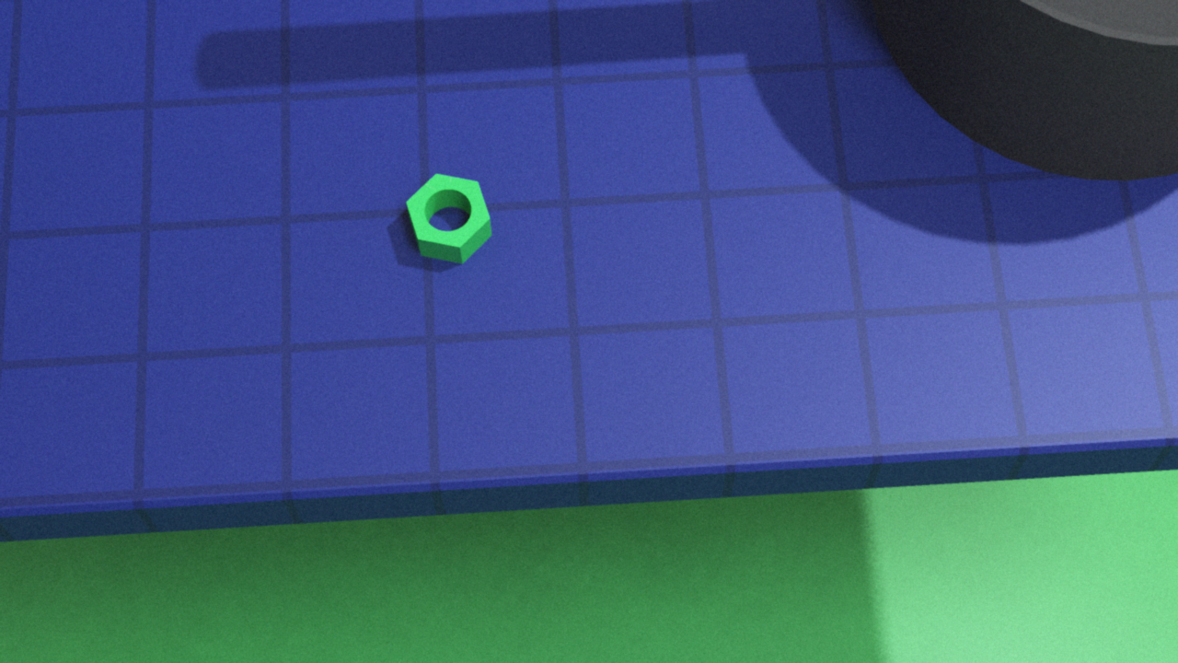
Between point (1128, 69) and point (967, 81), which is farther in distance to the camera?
point (967, 81)

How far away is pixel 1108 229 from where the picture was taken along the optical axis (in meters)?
0.70

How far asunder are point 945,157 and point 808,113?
5.1 centimetres

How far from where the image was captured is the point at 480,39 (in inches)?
28.99

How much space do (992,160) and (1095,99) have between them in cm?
6.1

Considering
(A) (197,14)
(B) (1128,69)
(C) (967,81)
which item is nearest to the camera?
(B) (1128,69)

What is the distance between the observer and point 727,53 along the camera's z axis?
73.3 cm

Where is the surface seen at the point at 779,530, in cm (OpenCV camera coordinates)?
(13.2, 13.8, 139.7)

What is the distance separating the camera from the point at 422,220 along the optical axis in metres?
0.69

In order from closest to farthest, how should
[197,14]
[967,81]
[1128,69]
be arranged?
[1128,69], [967,81], [197,14]

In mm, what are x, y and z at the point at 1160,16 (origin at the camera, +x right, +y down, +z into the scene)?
(208, -115, 734)

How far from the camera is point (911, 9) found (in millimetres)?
694

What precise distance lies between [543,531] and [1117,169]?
75.3 cm

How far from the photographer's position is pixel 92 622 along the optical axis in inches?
54.14

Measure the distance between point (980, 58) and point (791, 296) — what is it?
0.335 feet

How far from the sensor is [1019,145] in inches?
27.73

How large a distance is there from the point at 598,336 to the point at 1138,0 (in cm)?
23.7

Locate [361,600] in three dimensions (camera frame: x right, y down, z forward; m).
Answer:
(-0.156, 0.184, 1.380)

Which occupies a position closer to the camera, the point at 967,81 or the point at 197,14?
the point at 967,81

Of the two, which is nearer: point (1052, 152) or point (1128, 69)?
point (1128, 69)

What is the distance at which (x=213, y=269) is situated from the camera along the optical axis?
0.70 meters

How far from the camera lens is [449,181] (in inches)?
27.48
